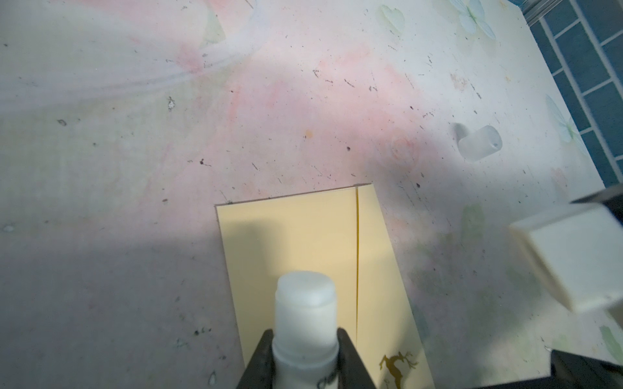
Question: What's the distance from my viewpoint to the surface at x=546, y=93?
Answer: 36.0 cm

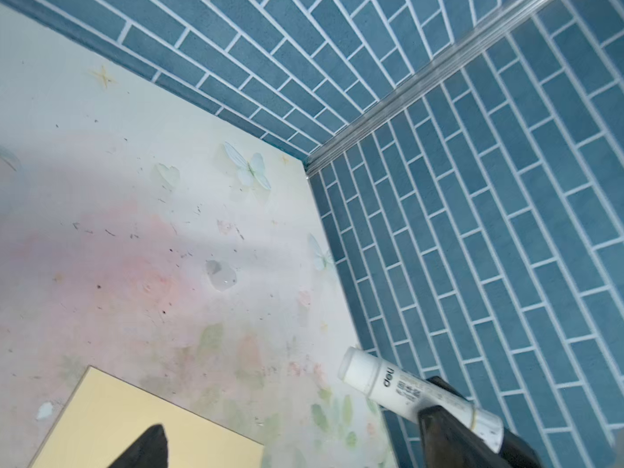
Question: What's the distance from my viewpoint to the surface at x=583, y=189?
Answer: 51.7 cm

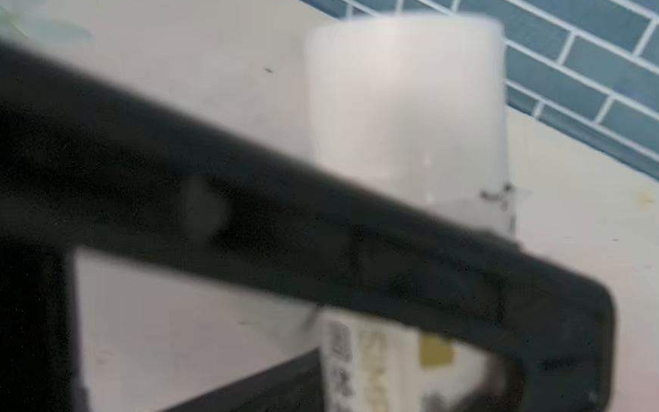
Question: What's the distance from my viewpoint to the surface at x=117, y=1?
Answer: 57.9 cm

